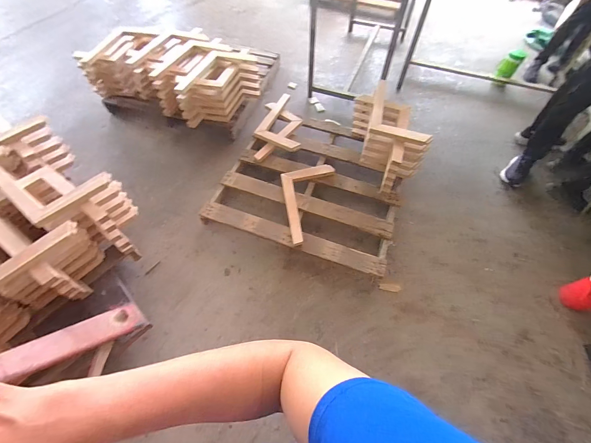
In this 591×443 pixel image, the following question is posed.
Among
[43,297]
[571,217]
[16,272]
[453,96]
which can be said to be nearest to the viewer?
[16,272]

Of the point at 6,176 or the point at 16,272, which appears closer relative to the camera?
the point at 16,272

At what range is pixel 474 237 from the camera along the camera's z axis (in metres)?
1.394

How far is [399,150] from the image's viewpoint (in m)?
1.251

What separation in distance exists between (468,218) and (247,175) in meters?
1.238

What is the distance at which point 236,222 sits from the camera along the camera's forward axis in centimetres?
143.0

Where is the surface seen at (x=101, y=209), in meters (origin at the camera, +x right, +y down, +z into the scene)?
(-0.800, -0.051, 1.126)

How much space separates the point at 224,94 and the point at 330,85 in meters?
0.899

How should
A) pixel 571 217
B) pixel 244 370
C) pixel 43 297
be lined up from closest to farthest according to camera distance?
pixel 244 370 → pixel 43 297 → pixel 571 217

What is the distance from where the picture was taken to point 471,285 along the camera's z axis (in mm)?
1299

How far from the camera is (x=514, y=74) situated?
187.3cm

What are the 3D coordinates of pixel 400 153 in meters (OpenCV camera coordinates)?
(0.481, -0.309, 1.245)

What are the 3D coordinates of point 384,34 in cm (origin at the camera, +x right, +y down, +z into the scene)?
(69.7, -147.1, 214.5)

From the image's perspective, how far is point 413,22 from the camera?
202.1 centimetres

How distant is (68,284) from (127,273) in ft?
0.996

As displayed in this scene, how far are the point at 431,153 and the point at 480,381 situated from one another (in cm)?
124.0

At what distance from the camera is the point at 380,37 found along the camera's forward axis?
2.152 m

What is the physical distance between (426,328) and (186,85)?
177.7 cm

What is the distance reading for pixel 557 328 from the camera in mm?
1173

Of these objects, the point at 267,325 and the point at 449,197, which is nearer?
the point at 267,325

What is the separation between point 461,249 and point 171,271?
1.451m

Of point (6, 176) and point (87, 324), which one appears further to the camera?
point (6, 176)

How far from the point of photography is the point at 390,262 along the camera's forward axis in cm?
133.4
